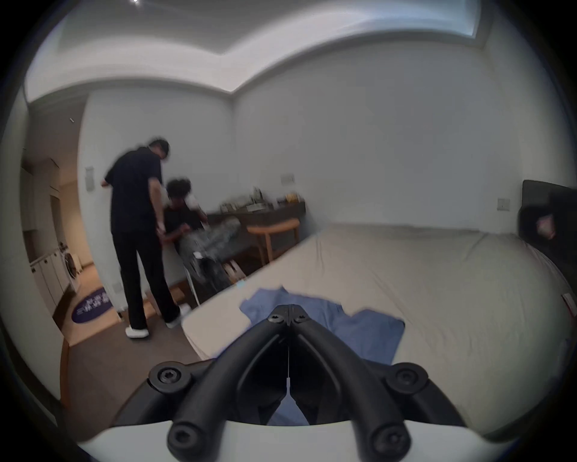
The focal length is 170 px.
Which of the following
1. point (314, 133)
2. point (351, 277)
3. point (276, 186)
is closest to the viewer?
point (351, 277)

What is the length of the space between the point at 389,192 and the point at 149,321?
242.6 cm

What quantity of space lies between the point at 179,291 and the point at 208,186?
1229mm

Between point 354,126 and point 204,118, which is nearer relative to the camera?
point 354,126

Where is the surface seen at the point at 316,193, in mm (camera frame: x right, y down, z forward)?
(277, -383, 1662)

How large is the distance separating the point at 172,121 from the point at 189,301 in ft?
6.304

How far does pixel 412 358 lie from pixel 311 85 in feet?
6.843

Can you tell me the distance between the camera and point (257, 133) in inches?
72.59

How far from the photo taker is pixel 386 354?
0.316 meters

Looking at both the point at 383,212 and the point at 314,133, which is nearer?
the point at 383,212

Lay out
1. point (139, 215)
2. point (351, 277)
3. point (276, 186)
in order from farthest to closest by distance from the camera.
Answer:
point (276, 186) > point (139, 215) > point (351, 277)

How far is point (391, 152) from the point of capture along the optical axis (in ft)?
3.799

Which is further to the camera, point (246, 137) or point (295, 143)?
point (246, 137)

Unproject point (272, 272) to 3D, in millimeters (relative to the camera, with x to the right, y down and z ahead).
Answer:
(-82, 209, 852)

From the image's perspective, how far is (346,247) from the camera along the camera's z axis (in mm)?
1027

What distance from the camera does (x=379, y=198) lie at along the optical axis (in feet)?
4.372

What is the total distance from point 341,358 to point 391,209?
1.534 metres

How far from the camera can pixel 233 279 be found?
137.4 cm

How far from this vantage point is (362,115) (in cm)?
118.2

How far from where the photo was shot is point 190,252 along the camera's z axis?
3.359ft

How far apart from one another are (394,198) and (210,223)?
6.205 ft

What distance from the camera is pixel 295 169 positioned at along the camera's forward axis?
1.717m

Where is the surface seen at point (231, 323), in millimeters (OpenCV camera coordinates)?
(-198, 317, 514)
